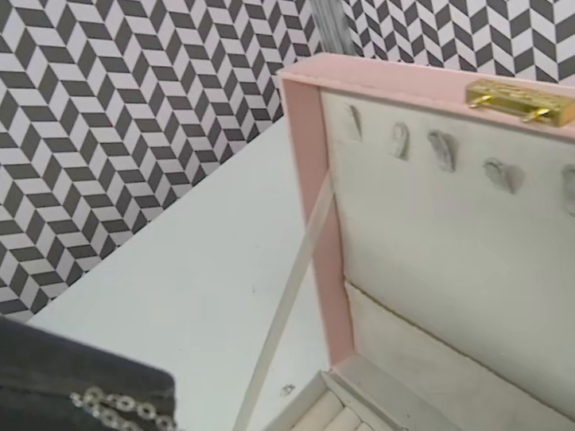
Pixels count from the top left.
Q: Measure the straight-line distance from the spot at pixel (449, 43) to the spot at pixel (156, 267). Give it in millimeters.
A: Roughly 399 mm.
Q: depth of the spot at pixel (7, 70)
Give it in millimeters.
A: Roughly 533 mm.
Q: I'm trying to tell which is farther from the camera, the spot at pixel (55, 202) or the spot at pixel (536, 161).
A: The spot at pixel (55, 202).
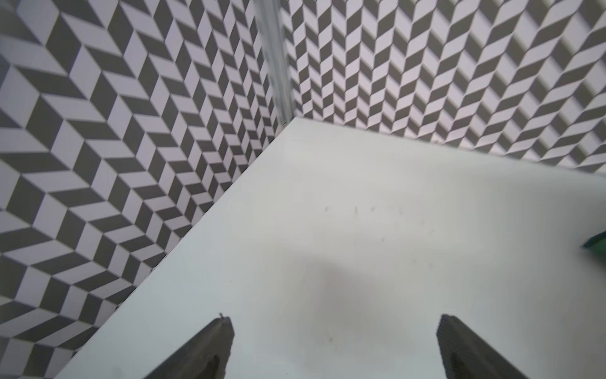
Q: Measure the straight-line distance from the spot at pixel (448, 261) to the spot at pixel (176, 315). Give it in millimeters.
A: Roughly 308 mm.
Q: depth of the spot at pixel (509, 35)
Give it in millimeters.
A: Roughly 272 mm.
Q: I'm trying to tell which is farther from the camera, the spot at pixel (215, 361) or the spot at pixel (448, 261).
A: The spot at pixel (448, 261).
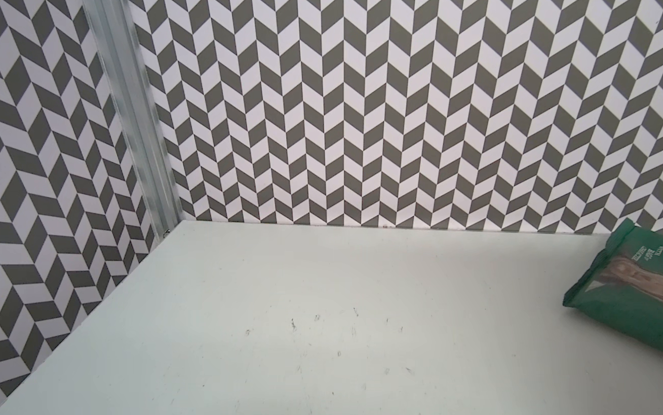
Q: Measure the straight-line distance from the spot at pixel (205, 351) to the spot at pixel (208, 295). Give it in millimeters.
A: Roughly 74 mm.
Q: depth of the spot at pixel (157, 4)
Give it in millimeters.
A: Roughly 399 mm.
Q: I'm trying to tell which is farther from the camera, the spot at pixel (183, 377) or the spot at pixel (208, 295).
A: The spot at pixel (208, 295).
